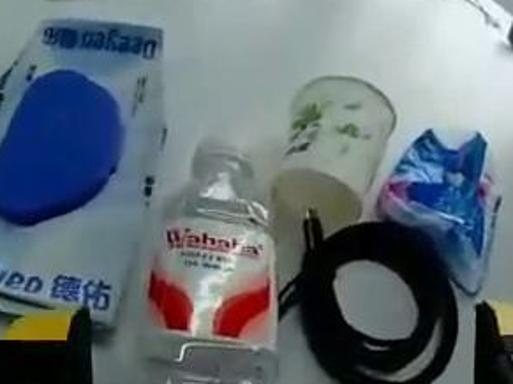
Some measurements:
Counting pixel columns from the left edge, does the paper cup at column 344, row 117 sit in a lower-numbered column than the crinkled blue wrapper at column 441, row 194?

yes

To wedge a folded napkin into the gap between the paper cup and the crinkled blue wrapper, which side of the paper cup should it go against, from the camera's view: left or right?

right

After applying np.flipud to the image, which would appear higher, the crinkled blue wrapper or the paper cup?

the crinkled blue wrapper

